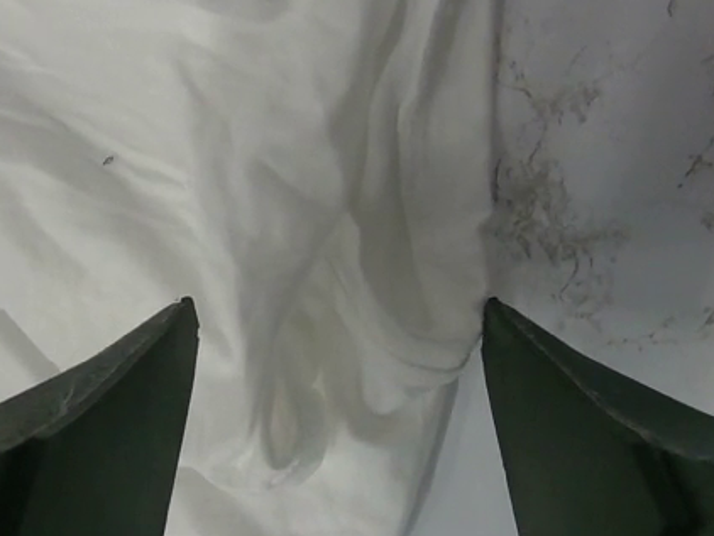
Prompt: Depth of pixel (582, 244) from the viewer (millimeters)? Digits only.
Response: 152

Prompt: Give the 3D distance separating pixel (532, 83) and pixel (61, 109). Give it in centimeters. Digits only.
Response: 12.5

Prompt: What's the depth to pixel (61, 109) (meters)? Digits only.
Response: 0.178

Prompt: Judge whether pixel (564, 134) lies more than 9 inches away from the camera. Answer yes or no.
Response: No

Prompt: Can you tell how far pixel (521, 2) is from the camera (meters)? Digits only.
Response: 0.136

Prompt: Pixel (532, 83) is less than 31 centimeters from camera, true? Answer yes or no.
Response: Yes

